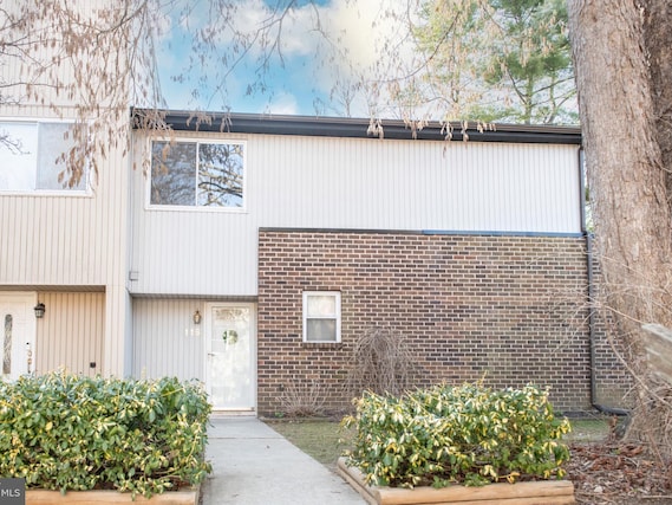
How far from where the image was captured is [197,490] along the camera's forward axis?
5519 millimetres

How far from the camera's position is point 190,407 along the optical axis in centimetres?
567

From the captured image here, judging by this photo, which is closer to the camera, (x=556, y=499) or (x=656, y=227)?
(x=556, y=499)

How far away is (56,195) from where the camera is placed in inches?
474

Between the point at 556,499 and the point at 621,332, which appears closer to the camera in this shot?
the point at 556,499

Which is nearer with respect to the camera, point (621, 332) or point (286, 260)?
point (621, 332)

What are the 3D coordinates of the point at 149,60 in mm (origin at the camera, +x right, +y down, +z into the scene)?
(-2076, -2129, 8053)

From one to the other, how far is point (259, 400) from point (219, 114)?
4.97 metres

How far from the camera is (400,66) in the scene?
9.04 metres

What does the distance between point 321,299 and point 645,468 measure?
24.2 feet

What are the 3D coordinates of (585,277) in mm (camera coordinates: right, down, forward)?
(4636, 461, 13636)

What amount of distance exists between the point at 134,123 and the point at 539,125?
24.1ft

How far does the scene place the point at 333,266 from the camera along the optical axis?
13.0m

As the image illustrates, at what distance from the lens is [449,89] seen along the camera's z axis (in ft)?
30.3

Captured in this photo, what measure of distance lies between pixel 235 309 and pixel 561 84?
14.6 m

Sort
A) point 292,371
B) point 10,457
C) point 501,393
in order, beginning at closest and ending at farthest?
point 10,457 → point 501,393 → point 292,371

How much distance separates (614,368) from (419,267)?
13.2ft

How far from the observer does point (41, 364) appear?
41.5 feet

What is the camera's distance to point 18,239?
11896 millimetres

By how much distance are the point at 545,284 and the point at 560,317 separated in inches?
26.2

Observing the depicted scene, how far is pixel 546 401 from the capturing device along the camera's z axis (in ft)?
19.6

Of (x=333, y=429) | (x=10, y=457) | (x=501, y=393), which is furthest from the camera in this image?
(x=333, y=429)

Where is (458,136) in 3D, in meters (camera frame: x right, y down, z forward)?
(2.27, -2.14, 13.50)
